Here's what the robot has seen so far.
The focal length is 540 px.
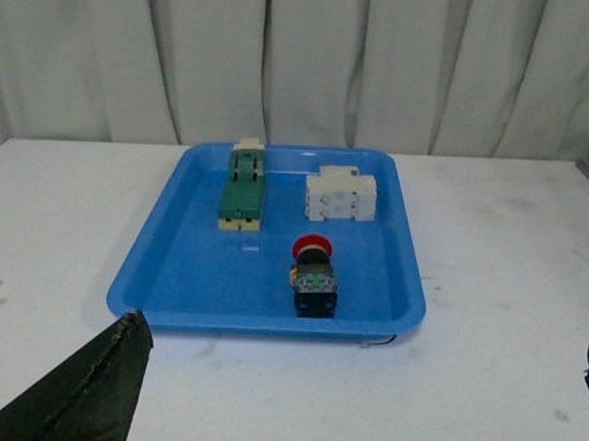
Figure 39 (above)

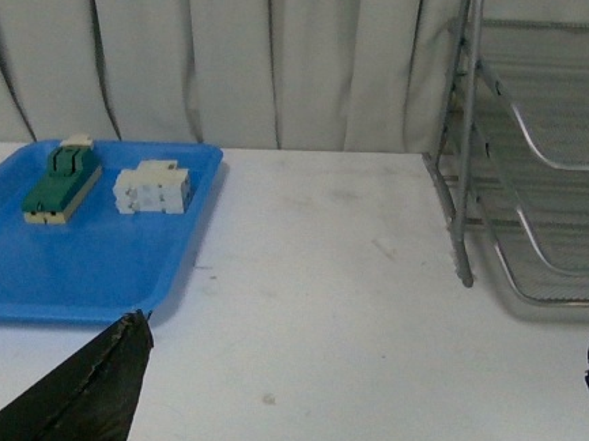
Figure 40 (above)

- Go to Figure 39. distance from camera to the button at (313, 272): 47.3 cm
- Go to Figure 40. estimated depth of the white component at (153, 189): 59.3 cm
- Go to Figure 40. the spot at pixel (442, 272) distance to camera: 53.1 cm
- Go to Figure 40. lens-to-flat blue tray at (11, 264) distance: 54.1 cm
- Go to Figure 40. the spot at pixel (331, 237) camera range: 58.0 cm
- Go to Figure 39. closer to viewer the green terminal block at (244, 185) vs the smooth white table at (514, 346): the smooth white table
